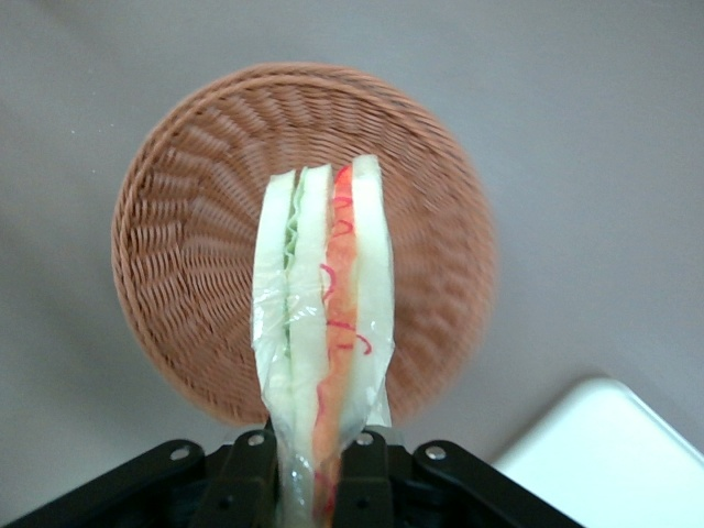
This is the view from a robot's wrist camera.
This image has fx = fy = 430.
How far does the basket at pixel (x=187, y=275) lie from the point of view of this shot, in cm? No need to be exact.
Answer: About 37 centimeters
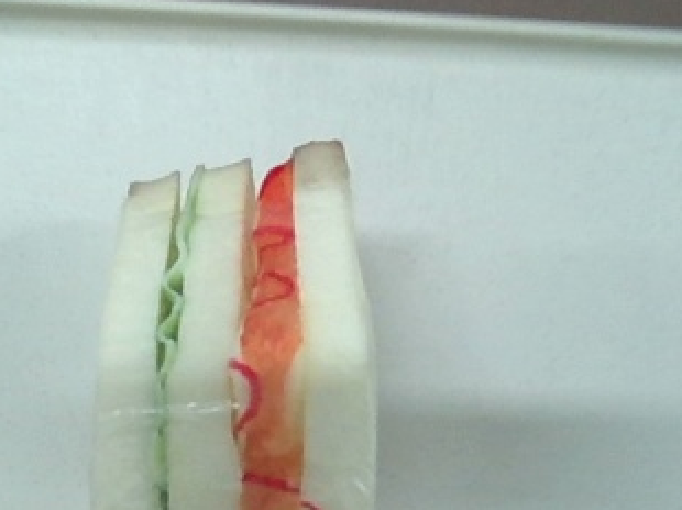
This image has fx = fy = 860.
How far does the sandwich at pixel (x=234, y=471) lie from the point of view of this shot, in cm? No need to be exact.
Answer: About 13 centimeters
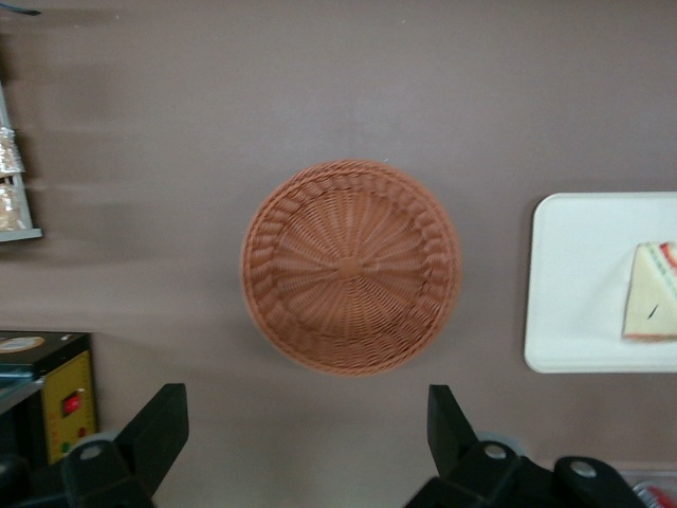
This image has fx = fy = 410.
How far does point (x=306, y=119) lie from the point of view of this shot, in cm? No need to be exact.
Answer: About 57 centimeters
